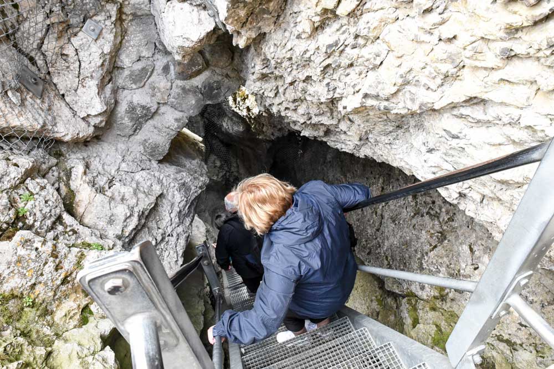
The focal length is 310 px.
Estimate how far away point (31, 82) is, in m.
3.236
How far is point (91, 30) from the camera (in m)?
3.447
